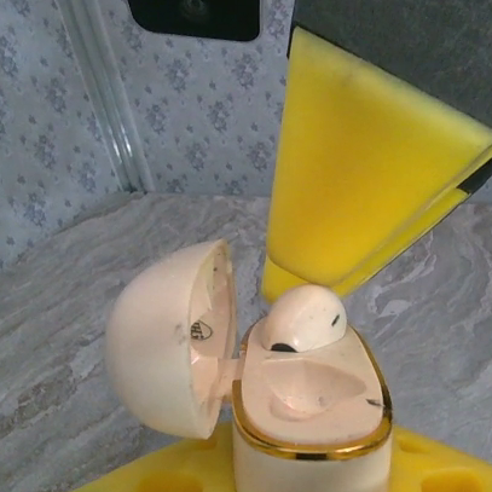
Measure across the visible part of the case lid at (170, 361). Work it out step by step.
Physical span ≈ 2.8 cm
Opposite edges: (170, 255), (170, 433)
Span in pixels = 433 − 255 = 178 px
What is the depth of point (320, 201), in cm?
8.1
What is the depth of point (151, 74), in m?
0.741
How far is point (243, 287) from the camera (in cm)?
51.2
